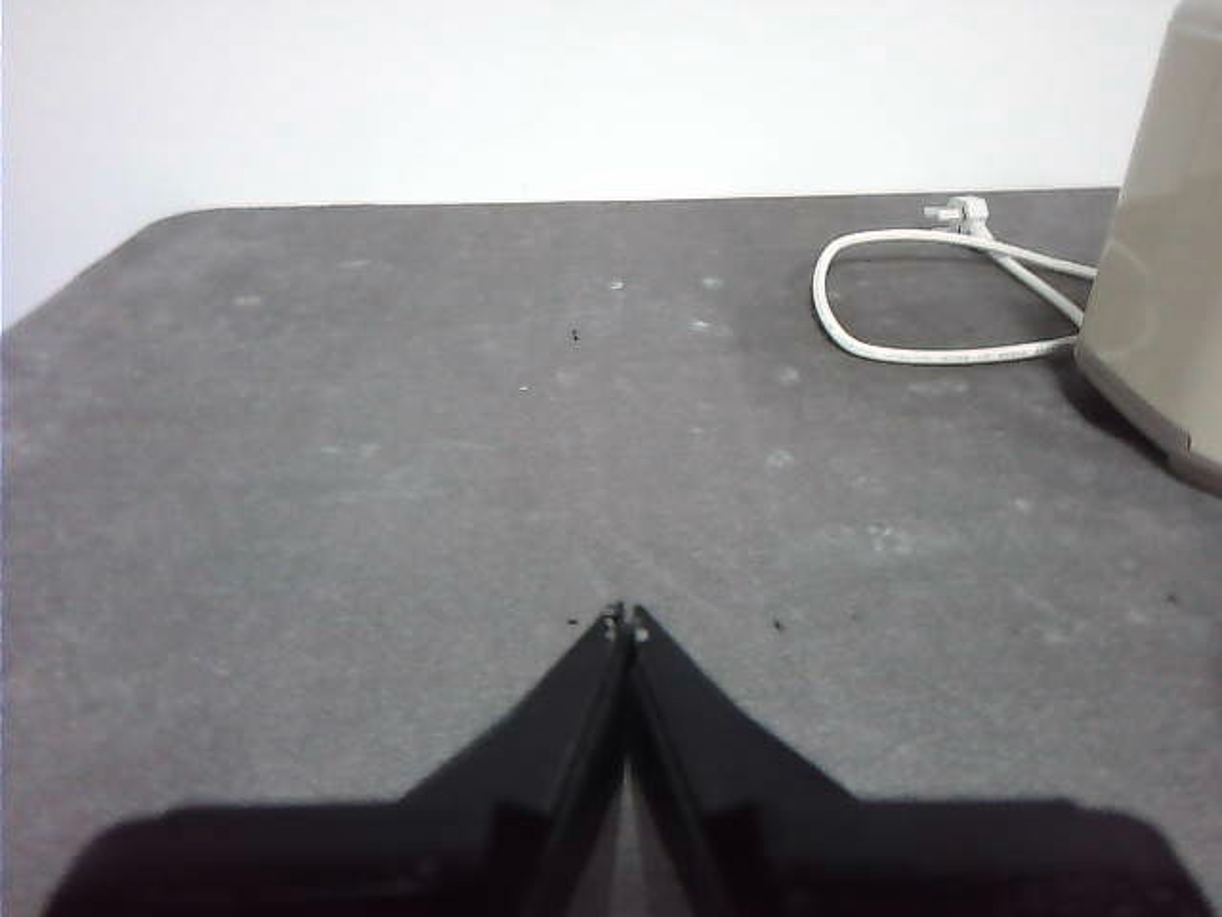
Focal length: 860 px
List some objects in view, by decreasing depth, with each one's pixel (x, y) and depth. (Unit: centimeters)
white power cord: [965, 218], 62.7 cm
beige plastic appliance: [1150, 339], 37.5 cm

